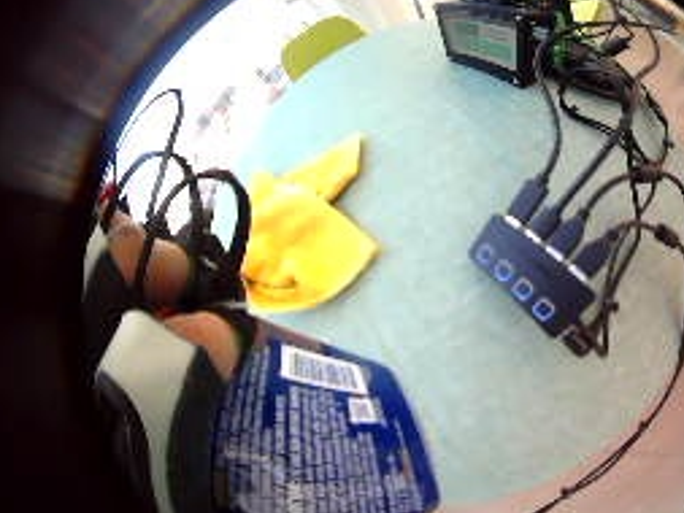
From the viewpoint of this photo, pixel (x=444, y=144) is 7.5 in away.
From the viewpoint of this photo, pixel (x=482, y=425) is 4.7 in away.
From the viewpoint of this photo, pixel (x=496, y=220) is 4.8 in away.
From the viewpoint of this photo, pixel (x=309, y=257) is 10.1 in away.
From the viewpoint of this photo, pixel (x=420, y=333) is 6.6 in away.
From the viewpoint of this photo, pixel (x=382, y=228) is 8.3 in away.
